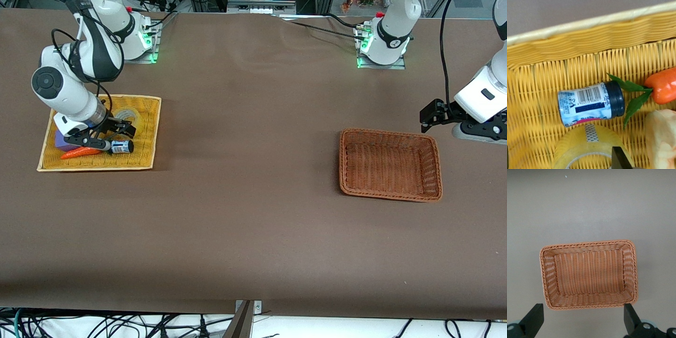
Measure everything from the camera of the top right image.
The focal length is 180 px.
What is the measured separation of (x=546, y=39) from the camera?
0.180 meters

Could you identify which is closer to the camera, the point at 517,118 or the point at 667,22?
the point at 667,22

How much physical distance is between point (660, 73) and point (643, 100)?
0.135ft

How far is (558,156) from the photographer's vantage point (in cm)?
22.4

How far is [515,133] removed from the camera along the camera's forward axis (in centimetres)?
24.0

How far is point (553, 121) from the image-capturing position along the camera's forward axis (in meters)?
0.258

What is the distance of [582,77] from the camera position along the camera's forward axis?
0.809 ft

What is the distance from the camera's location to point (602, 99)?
21.1 centimetres

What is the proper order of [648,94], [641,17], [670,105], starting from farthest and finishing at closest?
[670,105] > [648,94] > [641,17]

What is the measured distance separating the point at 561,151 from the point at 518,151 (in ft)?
0.222

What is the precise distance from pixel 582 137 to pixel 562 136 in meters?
0.047

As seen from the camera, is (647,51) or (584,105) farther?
(647,51)

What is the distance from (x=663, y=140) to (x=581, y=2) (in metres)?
0.198

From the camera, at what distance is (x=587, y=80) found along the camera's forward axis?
0.248 meters

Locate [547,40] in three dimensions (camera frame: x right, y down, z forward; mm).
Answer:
(-46, -46, 182)

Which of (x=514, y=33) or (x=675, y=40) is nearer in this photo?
(x=514, y=33)

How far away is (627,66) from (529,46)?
0.133 m

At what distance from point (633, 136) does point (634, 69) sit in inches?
4.08

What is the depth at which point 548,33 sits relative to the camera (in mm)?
174

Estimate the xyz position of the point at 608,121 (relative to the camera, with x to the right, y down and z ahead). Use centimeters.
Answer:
(2.5, 5.5, 26.8)

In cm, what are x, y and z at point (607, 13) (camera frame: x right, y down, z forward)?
(2.1, -9.4, 23.7)

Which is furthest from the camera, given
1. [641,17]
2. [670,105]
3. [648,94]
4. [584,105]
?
[670,105]

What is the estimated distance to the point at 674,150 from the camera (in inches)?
9.24
